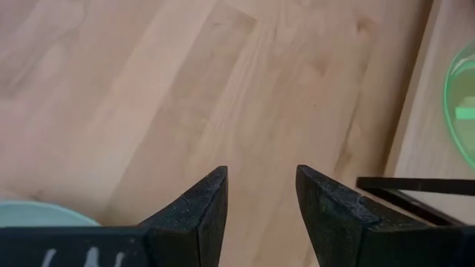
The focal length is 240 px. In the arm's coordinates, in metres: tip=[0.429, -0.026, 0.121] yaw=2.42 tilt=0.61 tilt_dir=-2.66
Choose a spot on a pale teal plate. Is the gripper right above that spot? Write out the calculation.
Pale teal plate: pixel (22, 213)
Going straight down, the gripper lands at: (219, 183)
Gap right in the picture ≈ -0.147 m
Gap up in the picture ≈ -0.023 m
Picture right, in the arm's axes = (cos(yaw), sin(yaw)) = (cos(2.42), sin(2.42)) = (-0.751, 0.661)
Picture up, in the arm's axes = (-sin(yaw), cos(yaw)) = (-0.661, -0.751)
Move = gap right · picture right + gap up · picture up = -0.147 · (-0.751, 0.661) + (-0.023) · (-0.661, -0.751) = (0.126, -0.080) m
Target = tip + move = (0.429, -0.026) + (0.126, -0.080) = (0.555, -0.106) m
Distance to move = √(0.126² + (-0.080)²) = 0.149 m
Lined up (within 0.02 m)? 0.149 ≥ 0.02, so no
